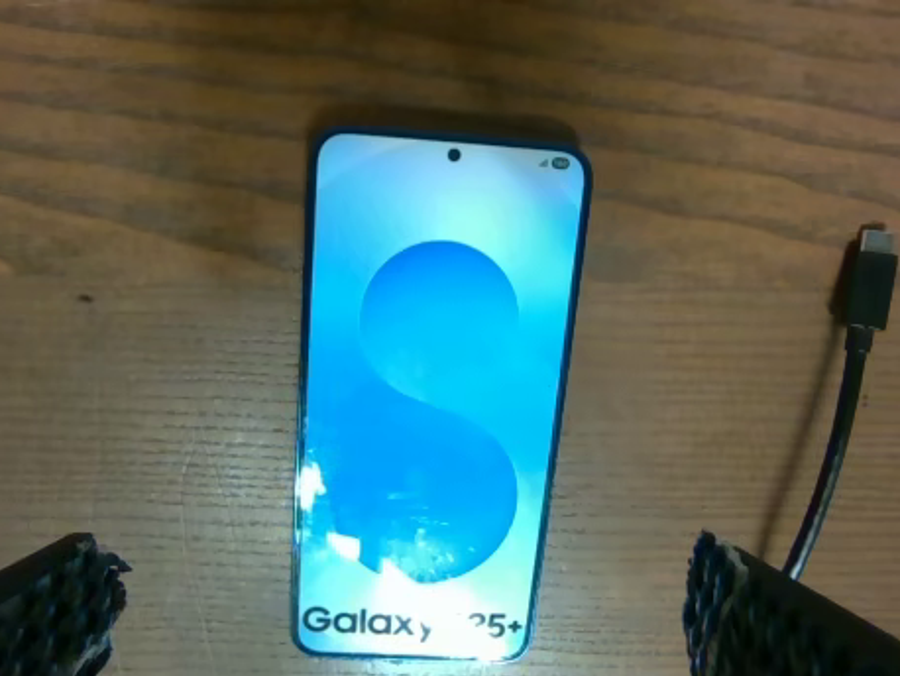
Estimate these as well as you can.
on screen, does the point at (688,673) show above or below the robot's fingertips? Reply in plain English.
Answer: In the photo, the point at (688,673) is below the robot's fingertips.
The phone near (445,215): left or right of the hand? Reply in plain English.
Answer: To reach the phone near (445,215), the hand has to go right.
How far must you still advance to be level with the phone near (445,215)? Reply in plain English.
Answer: The phone near (445,215) lies ahead of the gripper tips, along the gripper axis, by 98 mm.
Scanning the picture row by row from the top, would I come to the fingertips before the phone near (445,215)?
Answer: No.
